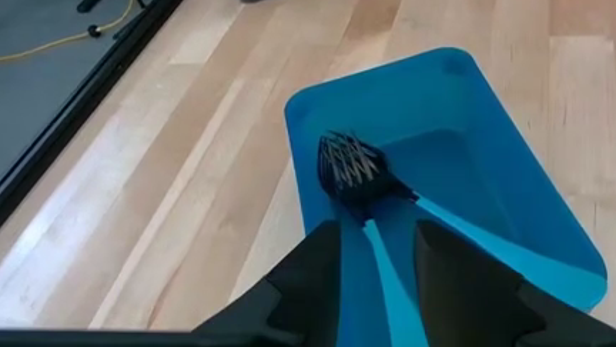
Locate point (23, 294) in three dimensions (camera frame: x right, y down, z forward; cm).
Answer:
(-21.2, 9.0, 35.6)

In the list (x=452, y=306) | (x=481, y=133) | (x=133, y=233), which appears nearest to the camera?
(x=452, y=306)

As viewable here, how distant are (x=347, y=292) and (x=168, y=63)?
344 millimetres

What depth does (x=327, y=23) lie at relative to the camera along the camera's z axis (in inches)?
18.65

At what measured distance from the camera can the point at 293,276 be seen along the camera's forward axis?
7.5 centimetres

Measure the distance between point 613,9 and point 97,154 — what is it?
1.568 feet

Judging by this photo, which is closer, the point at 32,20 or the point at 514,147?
the point at 514,147

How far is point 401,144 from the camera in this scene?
1.127 feet

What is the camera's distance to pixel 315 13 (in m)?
0.491

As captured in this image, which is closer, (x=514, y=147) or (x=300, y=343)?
(x=300, y=343)

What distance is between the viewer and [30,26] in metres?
2.808

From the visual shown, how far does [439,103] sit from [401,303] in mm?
169

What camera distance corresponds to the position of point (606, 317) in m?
0.236

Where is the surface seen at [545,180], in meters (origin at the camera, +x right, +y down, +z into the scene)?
(0.120, 0.004, 0.226)

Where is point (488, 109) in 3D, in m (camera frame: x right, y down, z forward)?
(0.113, -0.040, 0.283)

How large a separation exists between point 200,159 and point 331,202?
0.471 feet

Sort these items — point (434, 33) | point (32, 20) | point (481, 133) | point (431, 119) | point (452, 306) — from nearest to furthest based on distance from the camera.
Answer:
point (452, 306), point (481, 133), point (431, 119), point (434, 33), point (32, 20)

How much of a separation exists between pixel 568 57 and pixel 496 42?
2.35 inches

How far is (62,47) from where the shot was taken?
253.6cm

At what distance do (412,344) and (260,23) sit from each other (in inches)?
15.97

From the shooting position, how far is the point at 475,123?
1.030ft

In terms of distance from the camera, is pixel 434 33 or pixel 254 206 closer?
pixel 254 206

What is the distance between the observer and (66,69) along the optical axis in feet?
7.797
